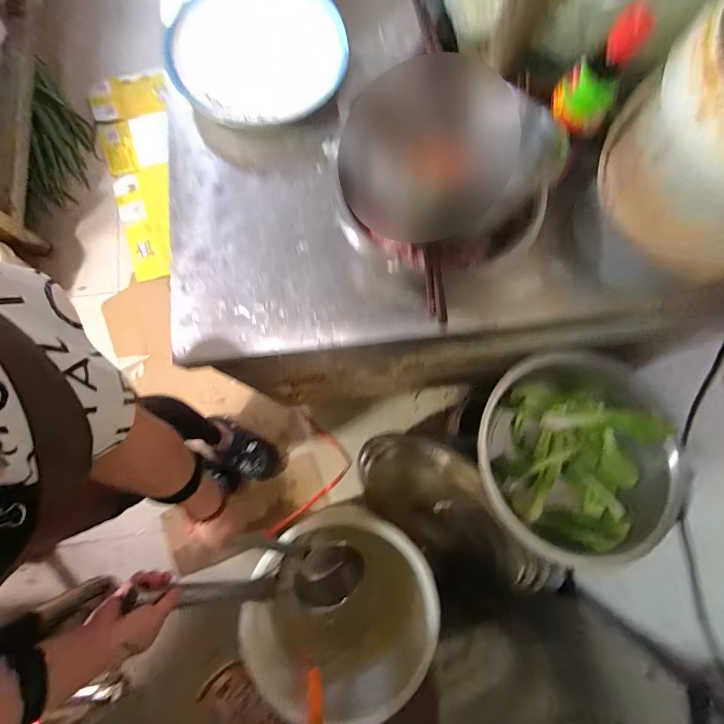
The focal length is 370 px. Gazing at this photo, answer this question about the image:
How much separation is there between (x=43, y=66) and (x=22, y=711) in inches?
75.02

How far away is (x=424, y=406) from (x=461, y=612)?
21.82 inches

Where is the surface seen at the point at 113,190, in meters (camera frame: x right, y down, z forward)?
(-0.918, -0.633, 1.372)

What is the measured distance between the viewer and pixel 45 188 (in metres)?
1.32

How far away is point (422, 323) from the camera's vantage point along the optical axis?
0.47 meters

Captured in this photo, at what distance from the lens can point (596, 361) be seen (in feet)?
2.27

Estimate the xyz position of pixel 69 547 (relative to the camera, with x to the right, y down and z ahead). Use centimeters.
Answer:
(-83.3, 52.9, 105.8)

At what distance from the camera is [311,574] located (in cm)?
85.8

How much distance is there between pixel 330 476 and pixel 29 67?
5.919 feet

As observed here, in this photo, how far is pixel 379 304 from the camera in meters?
0.48

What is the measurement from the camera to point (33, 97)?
4.441 ft

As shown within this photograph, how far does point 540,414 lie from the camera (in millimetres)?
752

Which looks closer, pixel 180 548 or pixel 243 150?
pixel 243 150

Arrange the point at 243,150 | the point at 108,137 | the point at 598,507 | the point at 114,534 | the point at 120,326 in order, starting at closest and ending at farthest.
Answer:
the point at 243,150
the point at 598,507
the point at 114,534
the point at 120,326
the point at 108,137

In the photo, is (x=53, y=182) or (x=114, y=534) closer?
(x=114, y=534)

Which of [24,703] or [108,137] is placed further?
[108,137]

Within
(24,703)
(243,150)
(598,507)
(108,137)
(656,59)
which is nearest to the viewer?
(24,703)

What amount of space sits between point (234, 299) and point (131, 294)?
3.424 feet

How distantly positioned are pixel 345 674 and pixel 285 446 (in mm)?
593

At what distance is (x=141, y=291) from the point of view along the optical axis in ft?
4.22

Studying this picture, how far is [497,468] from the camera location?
73.8 centimetres

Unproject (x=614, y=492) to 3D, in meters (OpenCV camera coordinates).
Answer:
(0.466, 0.241, 0.686)

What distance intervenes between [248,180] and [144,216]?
1.11m
